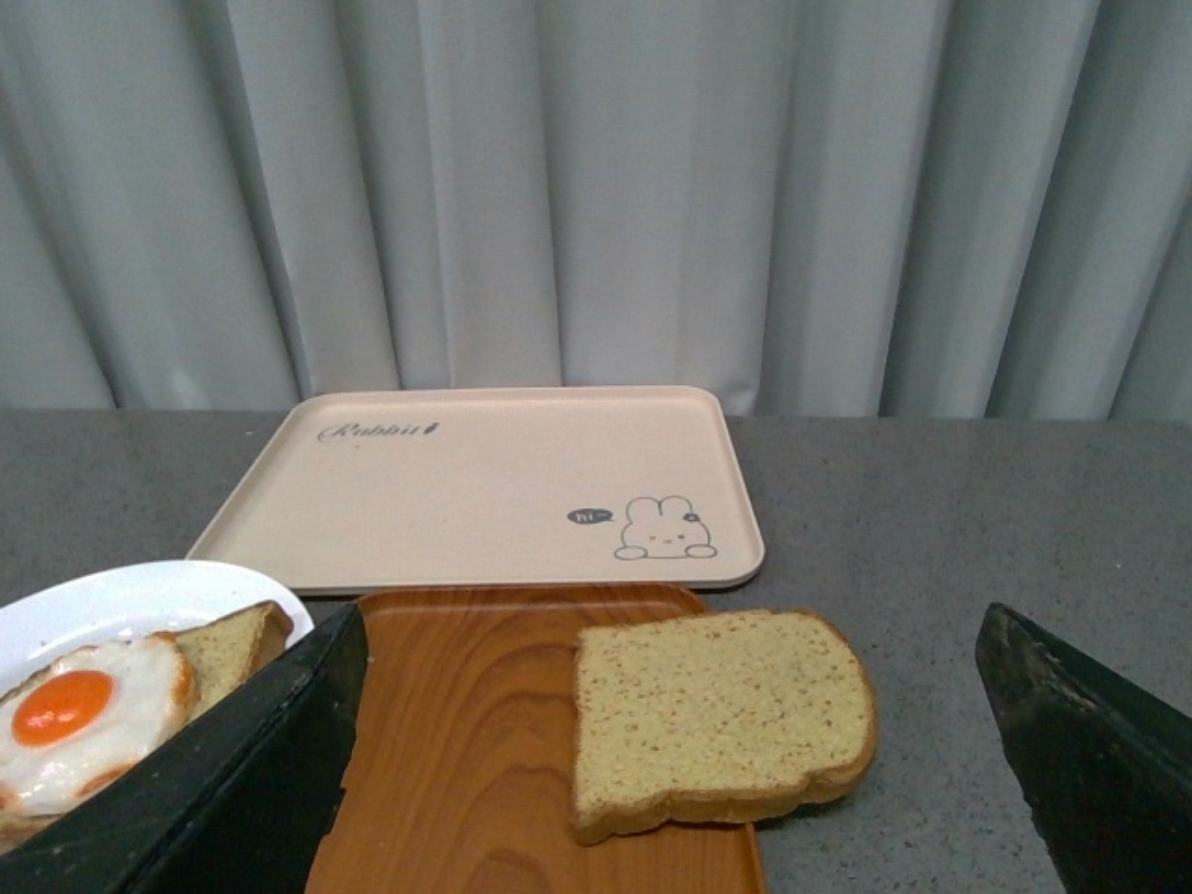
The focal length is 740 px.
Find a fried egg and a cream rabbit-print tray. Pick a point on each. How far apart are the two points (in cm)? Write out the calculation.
Fried egg: pixel (88, 716), depth ≈ 32.4 cm
Cream rabbit-print tray: pixel (490, 485), depth ≈ 56.4 cm
Offset in the image plane ≈ 17.1 cm
Depth offset = 56.4 - 32.4 = 24.0 cm
Straight-line distance = sqrt(offset in the image plane^2 + depth offset^2) = sqrt(17.1^2 + 24.0^2) = 29.5 cm
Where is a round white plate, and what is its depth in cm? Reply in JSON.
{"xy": [135, 600], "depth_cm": 43.0}
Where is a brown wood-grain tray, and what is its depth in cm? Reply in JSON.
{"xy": [457, 781], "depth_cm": 34.8}
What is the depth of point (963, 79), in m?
0.535
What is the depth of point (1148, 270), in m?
0.577
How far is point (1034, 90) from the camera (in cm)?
51.9
